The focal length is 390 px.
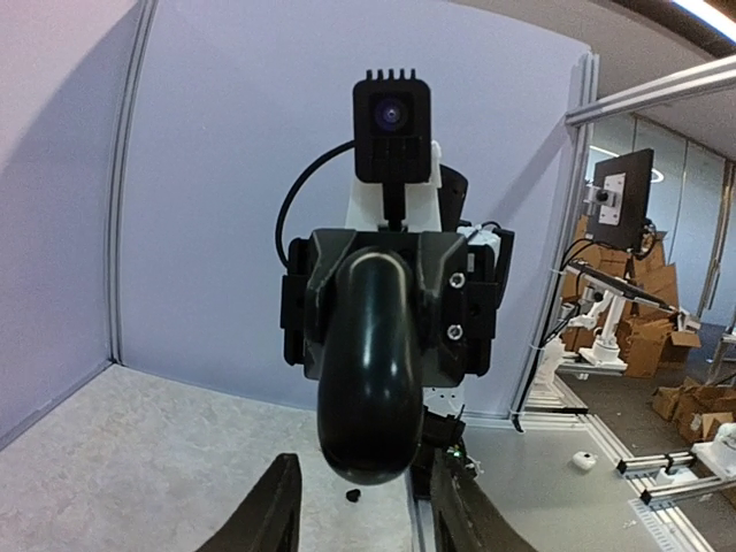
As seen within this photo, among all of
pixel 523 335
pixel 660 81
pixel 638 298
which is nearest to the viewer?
pixel 660 81

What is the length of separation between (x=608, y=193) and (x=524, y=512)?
0.69 metres

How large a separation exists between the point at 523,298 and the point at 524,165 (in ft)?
0.97

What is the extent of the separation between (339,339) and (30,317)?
0.79 metres

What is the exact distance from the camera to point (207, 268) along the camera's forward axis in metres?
0.83

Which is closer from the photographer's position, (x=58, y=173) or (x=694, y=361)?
(x=58, y=173)

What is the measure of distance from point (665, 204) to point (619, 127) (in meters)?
1.07

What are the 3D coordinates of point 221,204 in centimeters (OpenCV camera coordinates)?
(-31.0, -14.3, 80.1)

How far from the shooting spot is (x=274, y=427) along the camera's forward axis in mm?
731

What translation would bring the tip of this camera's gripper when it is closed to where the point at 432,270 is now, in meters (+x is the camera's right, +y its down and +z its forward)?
(0.022, -0.053, 0.036)

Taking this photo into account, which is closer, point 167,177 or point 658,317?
point 167,177

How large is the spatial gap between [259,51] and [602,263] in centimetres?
381.4

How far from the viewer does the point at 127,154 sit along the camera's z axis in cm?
78.2

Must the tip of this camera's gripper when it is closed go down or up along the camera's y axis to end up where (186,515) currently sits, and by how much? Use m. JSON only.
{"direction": "down", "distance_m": 0.307}

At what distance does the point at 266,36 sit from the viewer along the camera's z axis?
0.73 metres

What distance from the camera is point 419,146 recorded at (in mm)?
173

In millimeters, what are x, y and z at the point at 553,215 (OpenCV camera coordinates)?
(417, -121, 794)

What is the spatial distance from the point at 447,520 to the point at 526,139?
0.83 meters

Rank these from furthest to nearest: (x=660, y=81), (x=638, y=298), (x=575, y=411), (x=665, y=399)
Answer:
(x=665, y=399)
(x=575, y=411)
(x=638, y=298)
(x=660, y=81)

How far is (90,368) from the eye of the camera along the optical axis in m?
0.77

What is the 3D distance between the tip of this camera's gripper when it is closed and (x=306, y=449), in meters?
0.67

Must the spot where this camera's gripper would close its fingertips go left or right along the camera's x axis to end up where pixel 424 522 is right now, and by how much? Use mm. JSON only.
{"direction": "right", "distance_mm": 95}

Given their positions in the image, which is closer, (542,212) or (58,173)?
(58,173)

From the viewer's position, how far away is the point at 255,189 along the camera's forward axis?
79.4 cm

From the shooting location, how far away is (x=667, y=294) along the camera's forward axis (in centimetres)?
349.9

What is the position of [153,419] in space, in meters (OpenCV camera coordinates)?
(-0.417, 0.293, 0.659)

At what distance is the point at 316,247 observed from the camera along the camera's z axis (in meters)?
0.15
